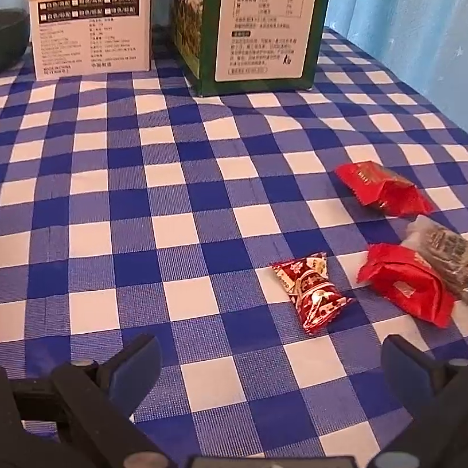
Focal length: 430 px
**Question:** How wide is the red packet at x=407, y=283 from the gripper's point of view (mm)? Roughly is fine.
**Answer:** The red packet at x=407, y=283 is roughly 31 mm across.

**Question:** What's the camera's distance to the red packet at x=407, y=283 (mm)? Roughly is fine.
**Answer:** The photo places the red packet at x=407, y=283 at a depth of 247 mm.

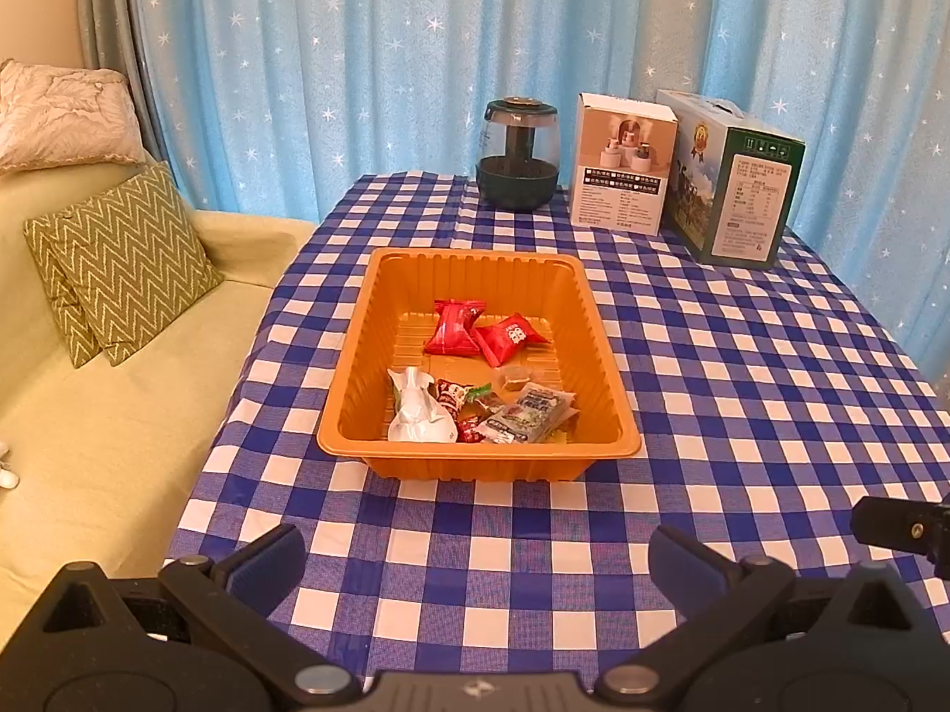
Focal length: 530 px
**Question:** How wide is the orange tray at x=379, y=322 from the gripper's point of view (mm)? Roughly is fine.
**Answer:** The orange tray at x=379, y=322 is roughly 216 mm across.

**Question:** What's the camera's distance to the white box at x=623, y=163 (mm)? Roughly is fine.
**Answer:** The photo places the white box at x=623, y=163 at a depth of 666 mm.

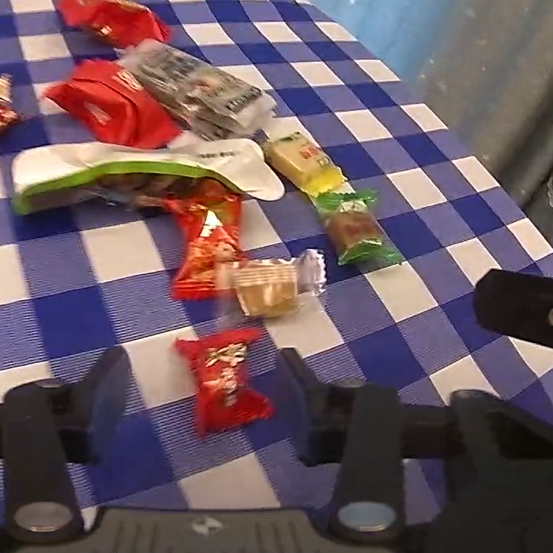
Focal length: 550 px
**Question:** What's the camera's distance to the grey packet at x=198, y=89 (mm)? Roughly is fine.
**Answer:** The photo places the grey packet at x=198, y=89 at a depth of 279 mm.

